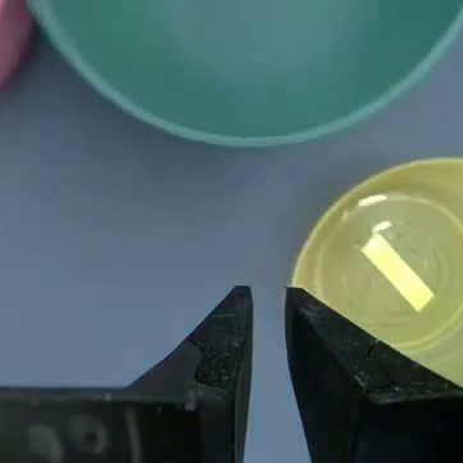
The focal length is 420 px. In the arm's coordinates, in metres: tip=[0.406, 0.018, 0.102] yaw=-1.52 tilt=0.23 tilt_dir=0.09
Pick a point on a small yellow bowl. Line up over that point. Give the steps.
Small yellow bowl: at (436, 269)
Spot straight below the gripper: (247, 239)
Error right in the image ~ 0.103 m
Error up in the image ~ -0.015 m
Image right, in the arm's axes = (cos(yaw), sin(yaw)) = (cos(-1.52), sin(-1.52)) = (0.051, -0.999)
Image up, in the arm's axes = (-sin(yaw), cos(yaw)) = (0.999, 0.051)
Move = error right * image right + error up * image up = 0.103 * (0.051, -0.999) + (-0.015) * (0.999, 0.051) = (-0.010, -0.104) m
New position = tip + move = (0.406, 0.018) + (-0.010, -0.104) = (0.396, -0.086) m
Distance to move = sqrt((-0.010)**2 + (-0.104)**2) = 0.104 m
Lined up to begin with (within 0.02 m)? 0.104 >= 0.02, so no
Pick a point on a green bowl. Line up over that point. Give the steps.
Green bowl: at (251, 64)
Spot straight below the gripper: (247, 239)
Error right in the image ~ 0.002 m
Error up in the image ~ 0.089 m
Image right, in the arm's axes = (cos(yaw), sin(yaw)) = (cos(-1.52), sin(-1.52)) = (0.051, -0.999)
Image up, in the arm's axes = (-sin(yaw), cos(yaw)) = (0.999, 0.051)
Move = error right * image right + error up * image up = 0.002 * (0.051, -0.999) + 0.089 * (0.999, 0.051) = (0.089, 0.003) m
New position = tip + move = (0.406, 0.018) + (0.089, 0.003) = (0.495, 0.021) m
Distance to move = sqrt(0.089**2 + 0.003**2) = 0.089 m
Lined up to begin with (within 0.02 m)? 0.089 >= 0.02, so no
